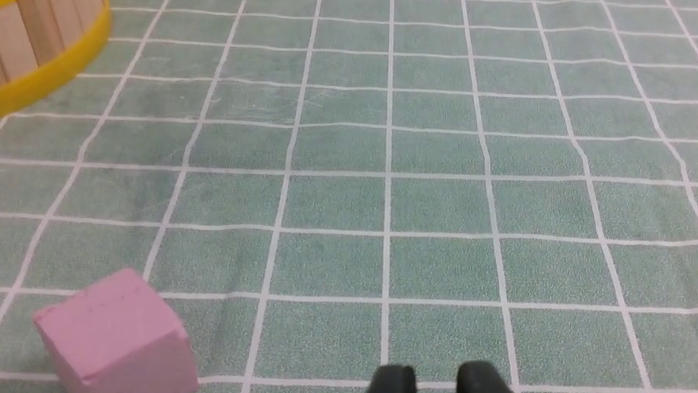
| the spot at <536, 291> camera depth (inches) | 11.8 |
| the spot at <374, 214> depth estimate (inches) | 13.3 |
| sensor-to-spot at <533, 44> distance (inches) | 18.1 |
